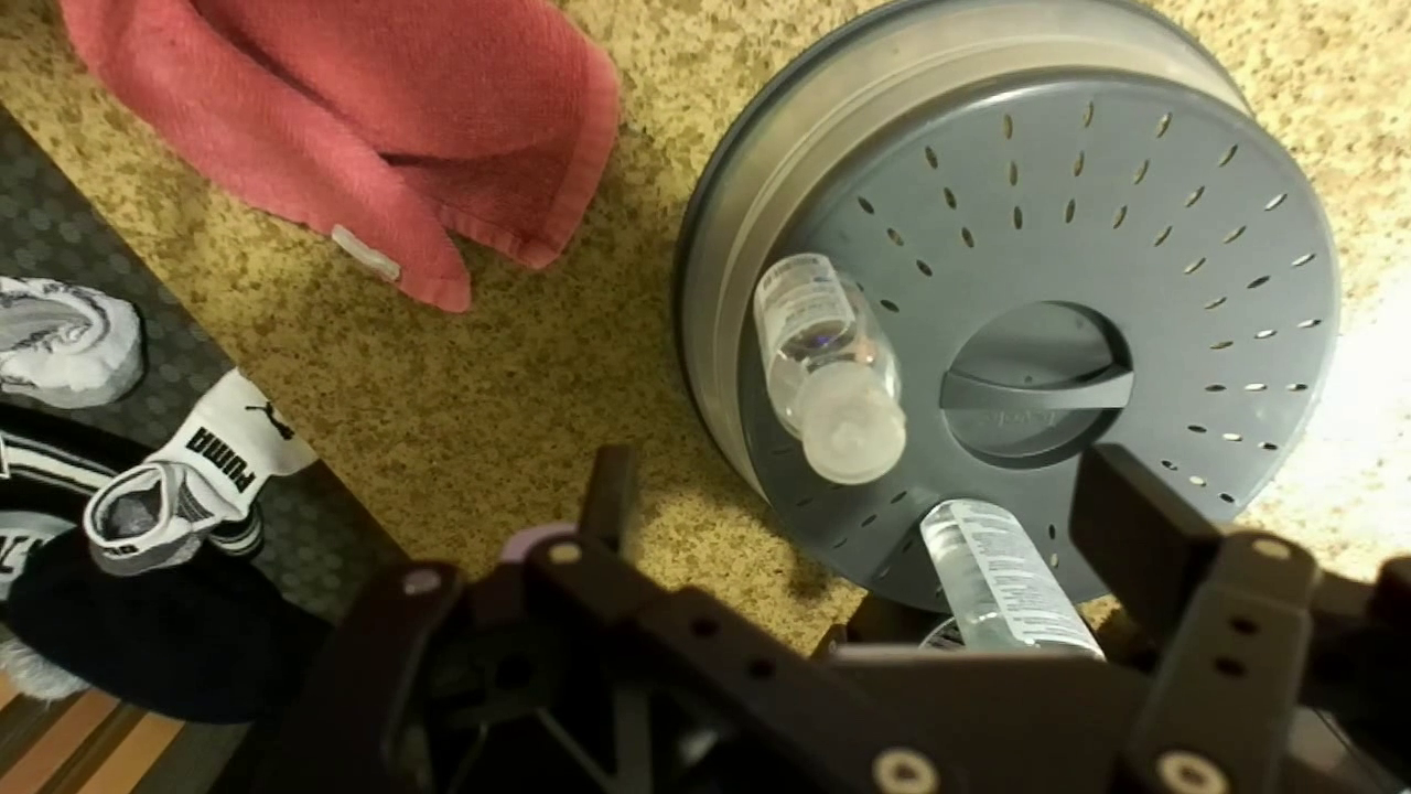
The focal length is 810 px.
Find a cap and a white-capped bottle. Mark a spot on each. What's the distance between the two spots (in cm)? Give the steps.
Cap: at (850, 415), depth ≈ 18.6 cm
White-capped bottle: at (825, 349), depth ≈ 20.3 cm
Gap across the image ≈ 1.7 cm
Depth gap = 20.3 − 18.6 = 1.7 cm
Total distance = √(gap across the image² + depth gap²) = √(1.7² + 1.7²) = 2.4 cm
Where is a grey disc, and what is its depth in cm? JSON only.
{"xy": [1070, 222], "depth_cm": 26.1}
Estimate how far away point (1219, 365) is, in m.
0.283
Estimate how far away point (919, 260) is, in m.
0.267
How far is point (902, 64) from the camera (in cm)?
28.6
